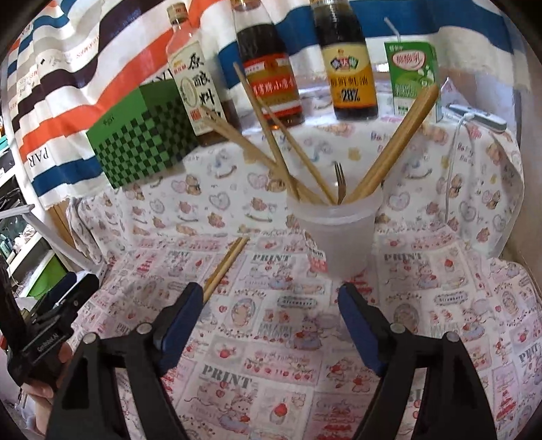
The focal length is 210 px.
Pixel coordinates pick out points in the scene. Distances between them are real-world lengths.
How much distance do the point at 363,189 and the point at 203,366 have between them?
237 mm

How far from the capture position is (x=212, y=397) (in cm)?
13.9

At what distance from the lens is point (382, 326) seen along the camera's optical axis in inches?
2.76

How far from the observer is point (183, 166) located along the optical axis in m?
0.293

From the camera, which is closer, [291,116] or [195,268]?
[291,116]

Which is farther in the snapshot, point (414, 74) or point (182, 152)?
point (182, 152)

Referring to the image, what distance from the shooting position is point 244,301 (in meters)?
0.232

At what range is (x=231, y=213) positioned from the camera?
331 millimetres

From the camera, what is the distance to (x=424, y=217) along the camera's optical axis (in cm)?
25.7

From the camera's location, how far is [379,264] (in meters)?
0.226

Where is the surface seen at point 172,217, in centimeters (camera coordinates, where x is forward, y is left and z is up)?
(36.2, 18.1, 0.5)

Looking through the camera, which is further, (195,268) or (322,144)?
(195,268)

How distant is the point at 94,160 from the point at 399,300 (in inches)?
23.87

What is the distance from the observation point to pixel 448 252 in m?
0.195

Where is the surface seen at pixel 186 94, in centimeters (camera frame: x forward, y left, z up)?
(24.9, 12.1, 18.3)

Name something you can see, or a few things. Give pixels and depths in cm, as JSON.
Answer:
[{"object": "translucent cup", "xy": [337, 233], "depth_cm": 18.0}, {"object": "green drink carton", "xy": [413, 78], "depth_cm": 17.3}, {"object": "tablecloth", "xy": [279, 341], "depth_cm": 18.1}, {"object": "green checkered box", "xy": [141, 147], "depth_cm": 25.6}]

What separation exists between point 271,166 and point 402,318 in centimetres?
19.9

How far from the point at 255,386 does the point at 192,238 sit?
11.30 inches
